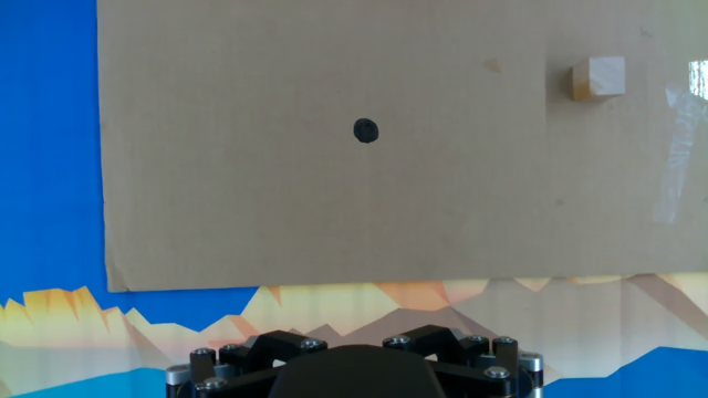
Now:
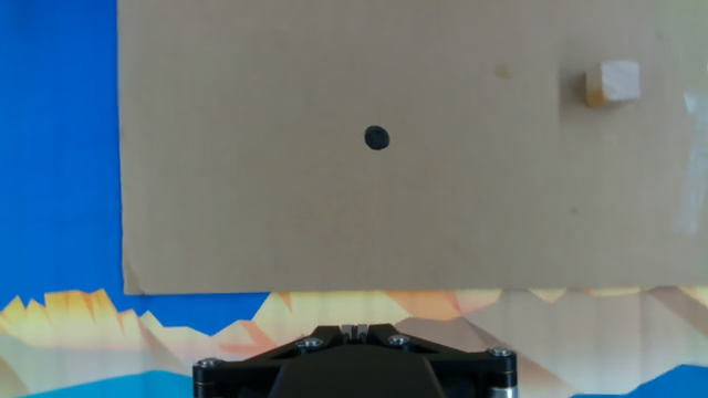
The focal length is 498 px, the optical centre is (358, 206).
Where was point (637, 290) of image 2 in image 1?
[618, 277]
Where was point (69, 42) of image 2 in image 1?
[41, 30]
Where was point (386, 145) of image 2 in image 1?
[375, 138]
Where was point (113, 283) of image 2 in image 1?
[96, 280]
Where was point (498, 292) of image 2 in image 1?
[485, 282]
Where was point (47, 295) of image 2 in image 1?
[26, 294]
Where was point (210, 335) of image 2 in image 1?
[198, 331]
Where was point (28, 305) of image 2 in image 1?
[6, 305]
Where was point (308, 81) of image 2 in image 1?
[294, 72]
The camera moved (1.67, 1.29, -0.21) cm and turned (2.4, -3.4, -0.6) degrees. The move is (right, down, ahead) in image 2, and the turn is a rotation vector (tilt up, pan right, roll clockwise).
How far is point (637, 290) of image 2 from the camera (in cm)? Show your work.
Match in image 1: (618, 277)
Lens distortion: small
Corrected for the turn = (618, 277) rotated by (-2.4, 3.4, 0.6) degrees = (658, 304)
Parallax in x = 658 − 637 = 21 px
Pixels from centre = 658 − 358 = 300 px
Depth = (focal length × move right − pixels from centre × move ahead) ÷ parallax = (498 × 1.67 − 300 × (-0.21)) ÷ 21 = (831.66 − (-63)) ÷ 21 = 894.66 ÷ 21 = 42.6 cm
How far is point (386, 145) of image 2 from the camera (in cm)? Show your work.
Match in image 1: (375, 138)
Lens distortion: small
Corrected for the turn = (375, 138) rotated by (-2.4, 3.4, 0.6) degrees = (405, 159)
Parallax in x = 405 − 386 = 19 px
Pixels from centre = 405 − 358 = 47 px
Depth = (focal length × move right − pixels from centre × move ahead) ÷ parallax = (498 × 1.67 − 47 × (-0.21)) ÷ 19 = (831.66 − (-9.87)) ÷ 19 = 841.53 ÷ 19 = 44.3 cm
